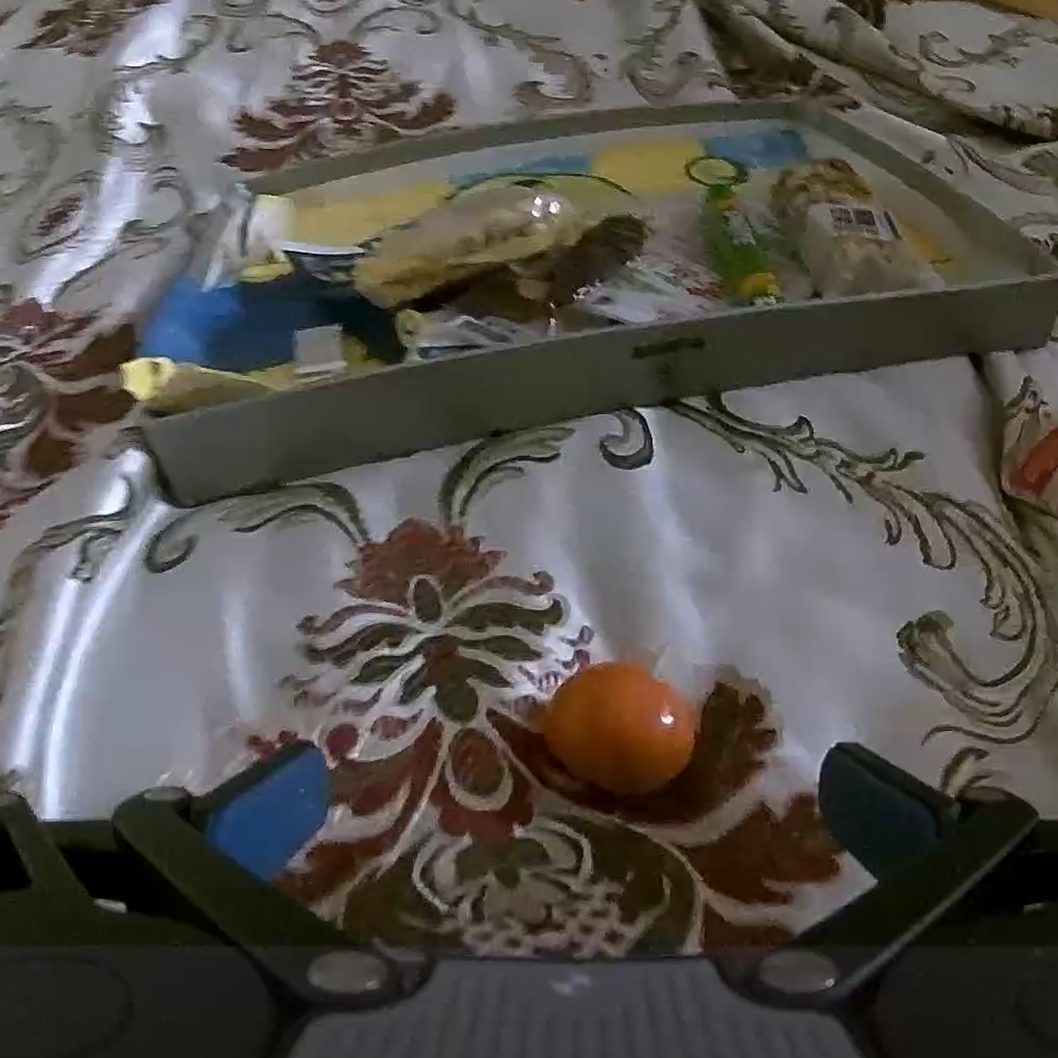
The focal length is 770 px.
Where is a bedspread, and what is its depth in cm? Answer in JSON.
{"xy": [47, 611], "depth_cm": 15.3}
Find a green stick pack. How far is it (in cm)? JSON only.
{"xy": [736, 243], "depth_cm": 29.2}
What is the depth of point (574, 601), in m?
0.21
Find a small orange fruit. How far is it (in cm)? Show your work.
Position in the image: (618, 740)
Edge pixels: (560, 685), (679, 774)
Apparent span = sqrt((679 - 560)^2 + (774 - 685)^2) = 149 px
Real span: about 3.4 cm
Distance = focal length * real span / apparent span = 770 * 3.4 / 149 = 17.6 cm
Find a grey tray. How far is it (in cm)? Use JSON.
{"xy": [669, 361], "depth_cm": 24.1}
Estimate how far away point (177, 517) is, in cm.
22.0
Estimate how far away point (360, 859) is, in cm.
15.1
